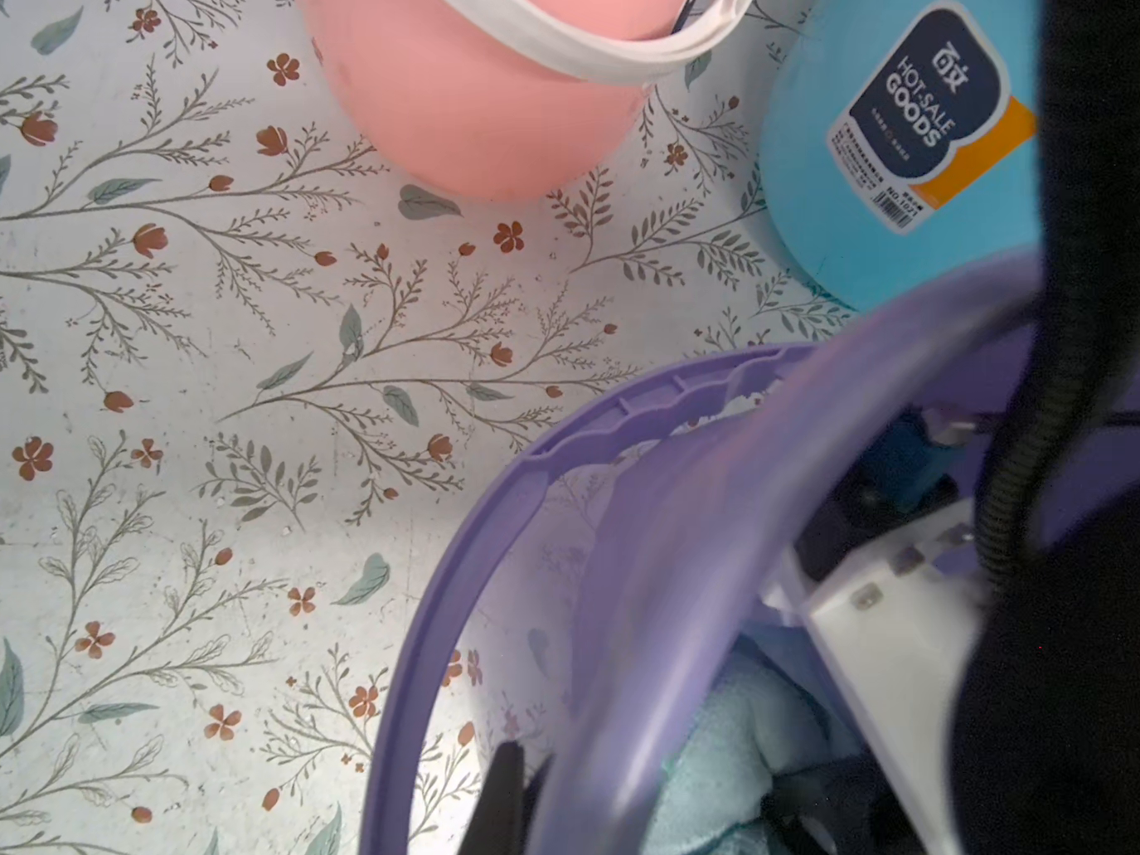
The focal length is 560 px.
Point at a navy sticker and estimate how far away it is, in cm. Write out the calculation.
Pixel: (936, 93)
Edge pixels: (890, 55), (966, 138)
Size in the image = √((966 − 890)² + (138 − 55)²) = 113 px
True size ≈ 3.8 cm
Depth = focal length × true size ÷ size in the image = 560 × 3.8 ÷ 113 = 18.8 cm
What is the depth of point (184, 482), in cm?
24.9
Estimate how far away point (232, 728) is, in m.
0.235
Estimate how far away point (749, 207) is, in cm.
31.2
